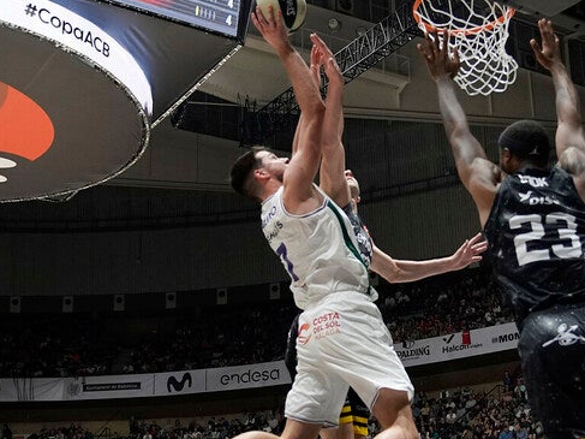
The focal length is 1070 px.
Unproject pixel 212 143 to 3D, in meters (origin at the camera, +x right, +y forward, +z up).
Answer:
(-2.19, 30.30, 2.08)

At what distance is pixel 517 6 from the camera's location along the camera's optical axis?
30.0 feet

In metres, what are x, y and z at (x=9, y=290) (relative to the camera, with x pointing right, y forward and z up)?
(-9.38, 36.87, -2.39)

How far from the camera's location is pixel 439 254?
32.9 metres

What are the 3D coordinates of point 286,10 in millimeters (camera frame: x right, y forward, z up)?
(-24, 5675, 1083)

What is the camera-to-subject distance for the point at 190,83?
38.0 feet

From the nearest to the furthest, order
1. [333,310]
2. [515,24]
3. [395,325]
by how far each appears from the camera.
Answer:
[333,310] < [515,24] < [395,325]

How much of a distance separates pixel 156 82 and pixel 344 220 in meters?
6.75

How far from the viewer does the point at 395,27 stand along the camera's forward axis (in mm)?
20513

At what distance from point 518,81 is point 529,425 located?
846 centimetres

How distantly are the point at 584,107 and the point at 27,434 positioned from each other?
71.0ft

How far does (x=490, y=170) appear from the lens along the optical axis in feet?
15.8

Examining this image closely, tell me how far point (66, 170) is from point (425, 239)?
2054 centimetres

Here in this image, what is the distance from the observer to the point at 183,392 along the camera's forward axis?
34897mm

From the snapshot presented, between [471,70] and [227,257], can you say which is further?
[227,257]

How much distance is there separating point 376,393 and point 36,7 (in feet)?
21.9

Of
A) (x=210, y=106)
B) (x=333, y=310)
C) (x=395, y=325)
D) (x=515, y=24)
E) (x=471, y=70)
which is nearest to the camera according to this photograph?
(x=333, y=310)

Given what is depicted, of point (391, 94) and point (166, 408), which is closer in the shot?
point (391, 94)

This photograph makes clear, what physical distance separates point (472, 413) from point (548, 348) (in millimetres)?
26350

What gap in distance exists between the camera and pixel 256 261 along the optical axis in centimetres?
3613

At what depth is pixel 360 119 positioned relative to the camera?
33.4m

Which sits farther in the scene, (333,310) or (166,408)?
(166,408)

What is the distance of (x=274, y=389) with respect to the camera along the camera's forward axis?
116ft
